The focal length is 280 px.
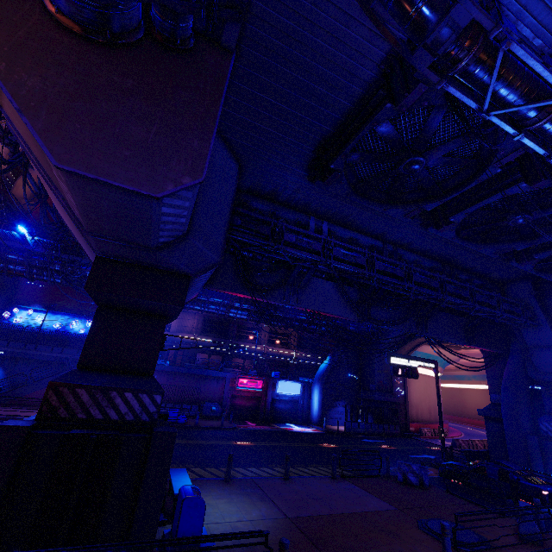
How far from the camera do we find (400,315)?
60.7 ft

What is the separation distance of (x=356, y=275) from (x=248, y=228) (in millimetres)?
5640

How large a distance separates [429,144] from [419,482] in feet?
53.5

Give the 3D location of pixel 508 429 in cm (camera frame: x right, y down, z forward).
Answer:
(1601, 1055, 1902)

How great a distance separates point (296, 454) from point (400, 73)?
69.4 ft

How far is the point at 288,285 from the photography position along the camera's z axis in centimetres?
1552

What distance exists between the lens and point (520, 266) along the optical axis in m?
15.0

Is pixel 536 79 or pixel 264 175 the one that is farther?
pixel 264 175

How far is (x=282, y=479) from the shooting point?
43.2 feet

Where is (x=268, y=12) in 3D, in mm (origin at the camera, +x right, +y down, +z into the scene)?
(-180, -6478, 6785)

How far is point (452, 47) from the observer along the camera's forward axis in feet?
16.1

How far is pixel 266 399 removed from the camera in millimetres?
33031

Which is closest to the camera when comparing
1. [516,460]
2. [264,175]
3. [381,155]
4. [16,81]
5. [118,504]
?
[16,81]

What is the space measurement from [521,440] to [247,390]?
2424cm

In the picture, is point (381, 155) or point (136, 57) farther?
point (381, 155)

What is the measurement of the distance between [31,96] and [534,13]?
35.1ft

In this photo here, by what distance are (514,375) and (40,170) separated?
1156 inches

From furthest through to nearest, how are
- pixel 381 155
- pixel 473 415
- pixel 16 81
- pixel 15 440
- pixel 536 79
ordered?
pixel 473 415 → pixel 381 155 → pixel 15 440 → pixel 536 79 → pixel 16 81

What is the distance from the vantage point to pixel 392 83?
7.59 m

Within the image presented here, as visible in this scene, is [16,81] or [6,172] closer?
[16,81]

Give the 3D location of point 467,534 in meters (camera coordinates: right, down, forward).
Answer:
(6.58, 8.86, 9.47)

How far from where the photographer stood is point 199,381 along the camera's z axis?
30.9 metres

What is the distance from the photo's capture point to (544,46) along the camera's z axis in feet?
18.2
